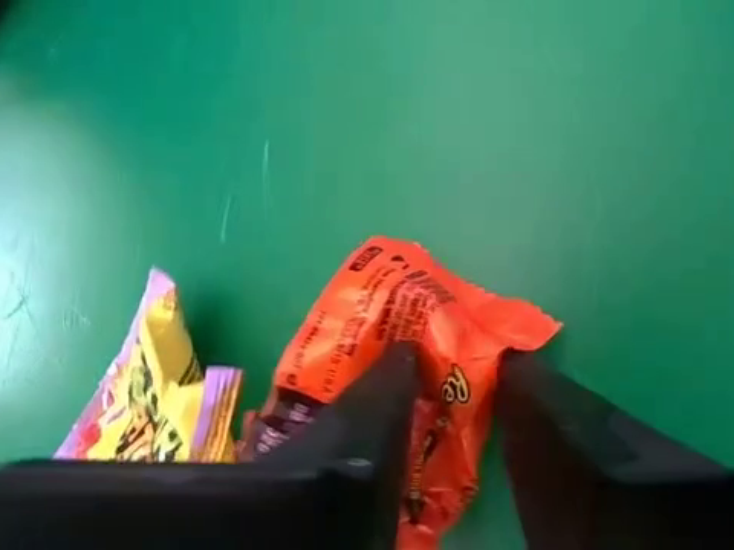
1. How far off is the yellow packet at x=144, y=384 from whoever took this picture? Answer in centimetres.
12.5 cm
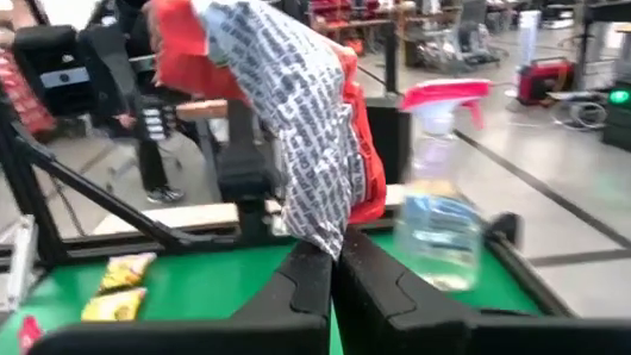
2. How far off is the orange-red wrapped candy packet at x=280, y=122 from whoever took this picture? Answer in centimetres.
9.1 cm
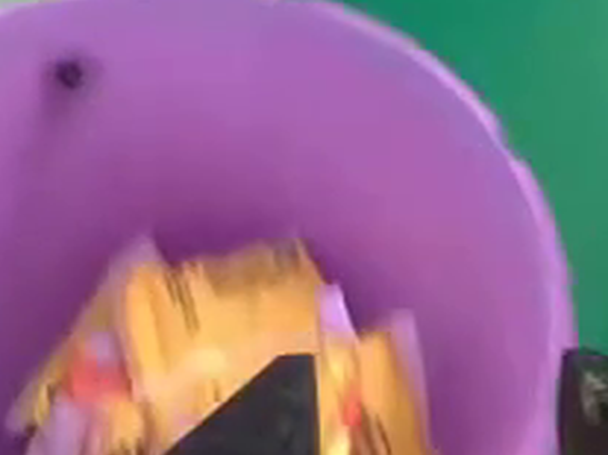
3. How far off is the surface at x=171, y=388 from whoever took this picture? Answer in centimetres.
26.4 cm
